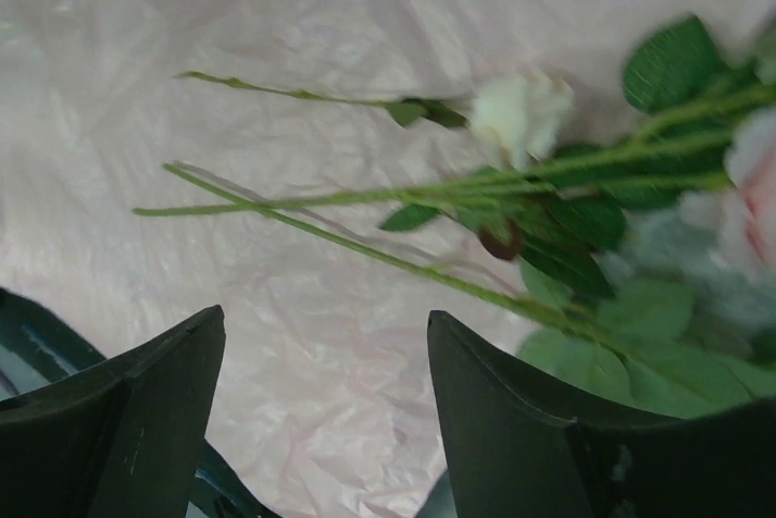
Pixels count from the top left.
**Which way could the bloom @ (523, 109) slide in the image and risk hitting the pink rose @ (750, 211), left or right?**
right

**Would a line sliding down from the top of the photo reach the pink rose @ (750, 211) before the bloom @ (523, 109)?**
no

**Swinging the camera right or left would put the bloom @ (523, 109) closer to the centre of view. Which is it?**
right

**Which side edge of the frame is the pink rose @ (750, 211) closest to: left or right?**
right

